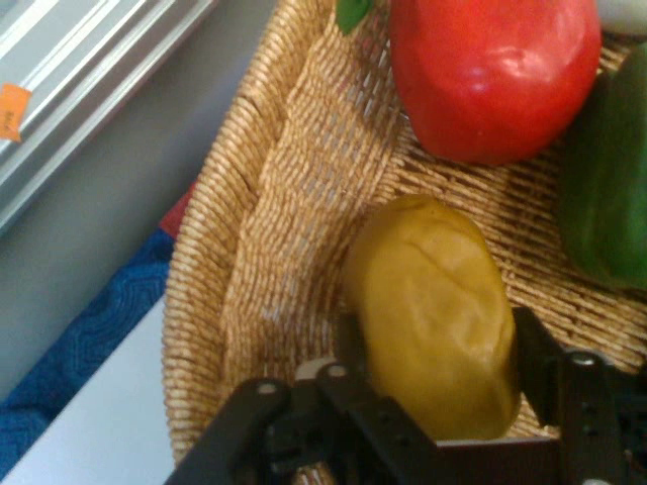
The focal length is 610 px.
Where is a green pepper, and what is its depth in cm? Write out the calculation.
Pixel: (613, 192)
Opposite edges: (602, 75), (602, 284)
Size in pixels = 284 - 75 = 209 px
Real size ≈ 7.1 cm
Distance = focal length * real size / size in pixels = 610 * 7.1 / 209 = 20.7 cm
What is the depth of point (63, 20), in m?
0.35
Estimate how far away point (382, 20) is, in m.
0.25
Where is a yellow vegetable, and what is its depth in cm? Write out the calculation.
Pixel: (434, 313)
Opposite edges: (363, 341), (507, 301)
Size in pixels = sqrt((507 - 363)^2 + (341 - 301)^2) = 149 px
Real size ≈ 4.2 cm
Distance = focal length * real size / size in pixels = 610 * 4.2 / 149 = 17.2 cm
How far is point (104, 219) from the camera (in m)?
0.51
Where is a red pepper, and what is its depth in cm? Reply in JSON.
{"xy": [489, 71], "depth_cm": 19.2}
